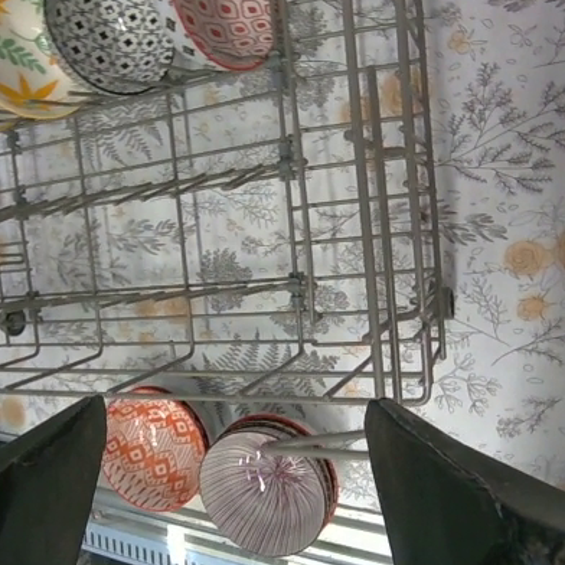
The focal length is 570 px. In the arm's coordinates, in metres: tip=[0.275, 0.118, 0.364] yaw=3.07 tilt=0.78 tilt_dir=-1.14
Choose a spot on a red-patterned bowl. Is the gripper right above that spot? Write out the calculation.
Red-patterned bowl: pixel (212, 0)
Where the gripper would land: (430, 244)
Offset right in the image ≈ -0.177 m
Offset up in the image ≈ 0.198 m
Image right, in the arm's axes = (cos(yaw), sin(yaw)) = (cos(3.07), sin(3.07)) = (-0.997, 0.072)
Image up, in the arm's axes = (-sin(yaw), cos(yaw)) = (-0.072, -0.997)
Move = offset right × image right + offset up × image up = -0.177 × (-0.997, 0.072) + 0.198 × (-0.072, -0.997) = (0.162, -0.210) m
New position = tip + move = (0.275, 0.118) + (0.162, -0.210) = (0.437, -0.092) m
Distance to move = √(0.162² + (-0.210)²) = 0.265 m
Lined up (within 0.02 m)? 0.265 ≥ 0.02, so no
